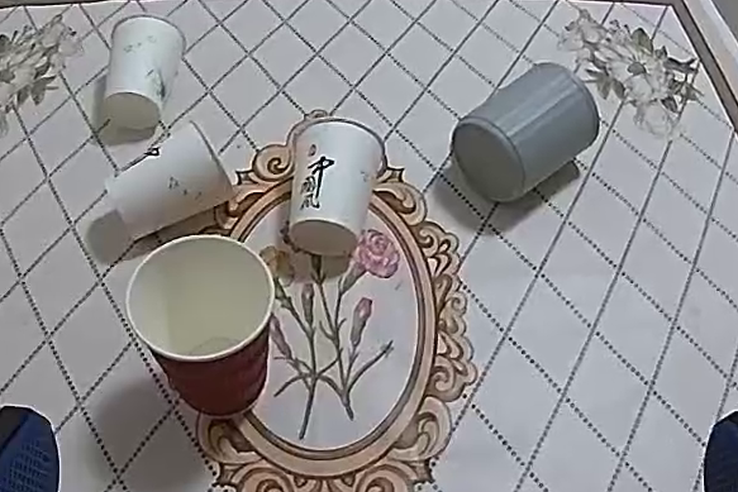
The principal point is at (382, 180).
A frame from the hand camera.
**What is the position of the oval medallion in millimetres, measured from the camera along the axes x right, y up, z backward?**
(-4, -182, -486)

